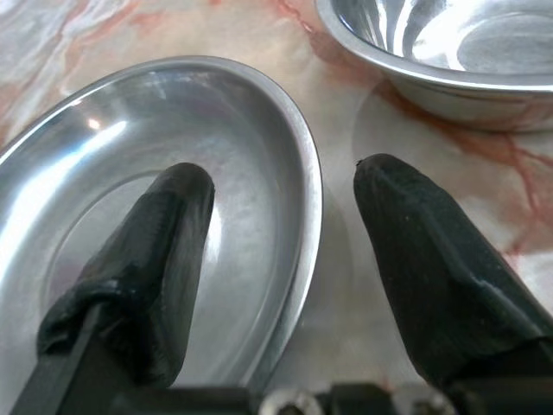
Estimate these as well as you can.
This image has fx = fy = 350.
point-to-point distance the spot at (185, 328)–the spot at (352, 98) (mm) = 121
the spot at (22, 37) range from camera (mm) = 355
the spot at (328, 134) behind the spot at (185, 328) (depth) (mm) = 76
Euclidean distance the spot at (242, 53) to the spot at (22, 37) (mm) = 296
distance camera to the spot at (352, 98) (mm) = 153
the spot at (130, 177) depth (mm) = 182
